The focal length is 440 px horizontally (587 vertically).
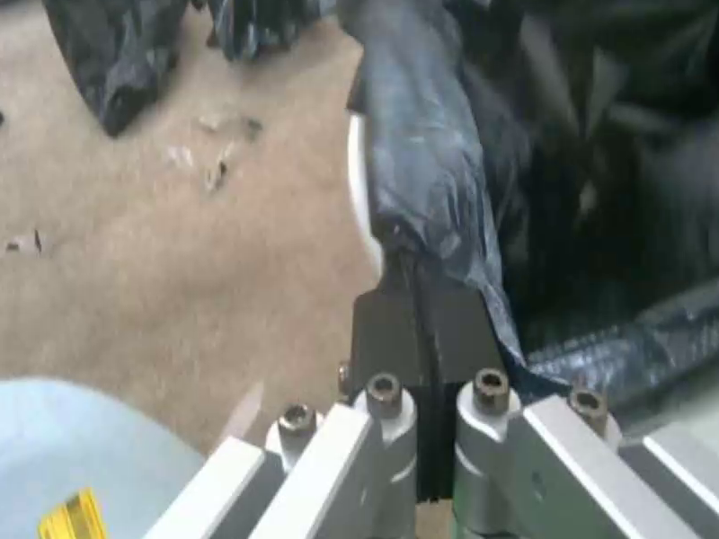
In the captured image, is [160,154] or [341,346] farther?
[160,154]

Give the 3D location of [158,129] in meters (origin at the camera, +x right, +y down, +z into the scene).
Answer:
(-0.390, -0.203, 0.857)

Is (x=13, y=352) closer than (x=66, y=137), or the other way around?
(x=13, y=352)

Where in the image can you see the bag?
(425,166)

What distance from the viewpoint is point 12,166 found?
2.731 ft

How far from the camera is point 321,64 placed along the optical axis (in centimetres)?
92.0

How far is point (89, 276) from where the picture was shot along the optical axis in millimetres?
686

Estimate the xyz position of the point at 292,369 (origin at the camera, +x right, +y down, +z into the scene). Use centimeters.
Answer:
(-8.8, 9.9, 57.4)

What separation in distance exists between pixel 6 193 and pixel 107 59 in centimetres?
26.3

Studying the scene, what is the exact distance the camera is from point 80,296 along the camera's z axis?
2.186 feet

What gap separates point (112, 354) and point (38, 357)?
0.352 feet

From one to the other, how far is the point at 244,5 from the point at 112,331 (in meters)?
0.524

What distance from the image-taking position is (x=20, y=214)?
767 millimetres

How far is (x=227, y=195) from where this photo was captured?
751 mm

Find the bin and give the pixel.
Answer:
[359,184]

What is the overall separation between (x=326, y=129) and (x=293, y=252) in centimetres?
23.1

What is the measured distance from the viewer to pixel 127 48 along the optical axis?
886 millimetres

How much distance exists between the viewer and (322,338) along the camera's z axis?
0.593 m
